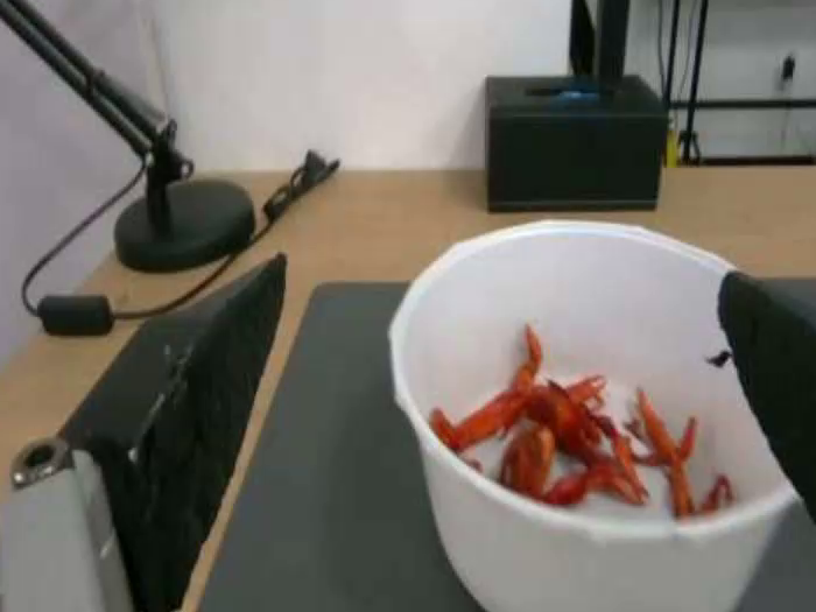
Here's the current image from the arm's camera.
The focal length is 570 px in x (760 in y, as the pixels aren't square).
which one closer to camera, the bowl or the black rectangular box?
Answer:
bowl
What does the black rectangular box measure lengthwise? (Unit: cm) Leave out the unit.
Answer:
20.0
